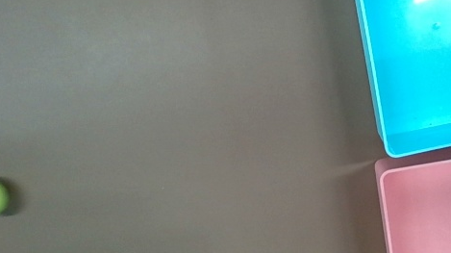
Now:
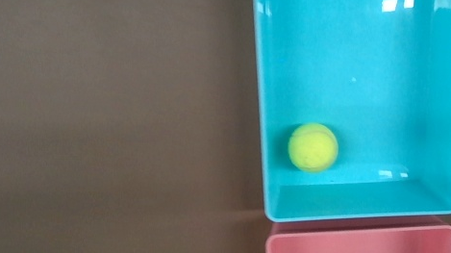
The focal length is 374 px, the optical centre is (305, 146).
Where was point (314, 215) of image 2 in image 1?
[426, 145]
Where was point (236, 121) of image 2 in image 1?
[335, 80]
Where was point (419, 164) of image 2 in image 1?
out of view
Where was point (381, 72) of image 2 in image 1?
out of view
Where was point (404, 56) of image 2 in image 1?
out of view
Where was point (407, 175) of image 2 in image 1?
out of view
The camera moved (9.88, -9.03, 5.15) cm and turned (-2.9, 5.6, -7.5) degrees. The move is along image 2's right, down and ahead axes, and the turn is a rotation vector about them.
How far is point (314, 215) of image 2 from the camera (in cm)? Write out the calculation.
Match in image 1: (426, 145)
Lens distortion: small
With the camera's turn undone = (426, 145) rotated by (2.9, -5.6, 7.5) degrees = (387, 139)
Disparity in y = 139 - 215 = -76 px
Pixels from centre = 139 - 146 = -7 px
Depth = (focal length * move down - pixels from centre * move ahead) / disparity = (374 * (-9.03) - (-7) * 5.15) / (-76) = (-3377.22 - (-36.05)) / (-76) = -3341.17 / (-76) = 44.0 cm
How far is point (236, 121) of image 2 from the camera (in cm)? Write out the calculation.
Match in image 1: (335, 80)
Lens distortion: small
With the camera's turn undone = (335, 80) rotated by (2.9, -5.6, 7.5) degrees = (308, 63)
Disparity in x = 308 - 236 = 72 px
Pixels from centre = 308 - 305 = 3 px
Depth = (focal length * move right - pixels from centre * move ahead) / disparity = (374 * 9.88 - 3 * 5.15) / 72 = (3695.12 - 15.45) / 72 = 3679.67 / 72 = 51.1 cm
